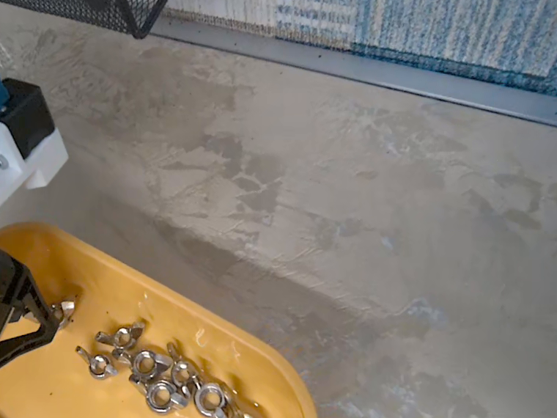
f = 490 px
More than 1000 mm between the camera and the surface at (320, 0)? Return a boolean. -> false
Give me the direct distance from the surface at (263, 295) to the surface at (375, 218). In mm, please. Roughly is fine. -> 88 mm
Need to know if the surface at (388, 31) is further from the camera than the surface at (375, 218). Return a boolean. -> true
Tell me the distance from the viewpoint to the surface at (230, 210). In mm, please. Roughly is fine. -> 373 mm
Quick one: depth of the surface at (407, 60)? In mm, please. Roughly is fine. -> 452 mm
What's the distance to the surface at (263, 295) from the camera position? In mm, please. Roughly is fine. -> 336 mm
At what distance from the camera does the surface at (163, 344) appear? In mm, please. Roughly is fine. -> 312 mm
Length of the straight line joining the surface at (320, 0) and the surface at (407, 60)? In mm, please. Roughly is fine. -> 81 mm
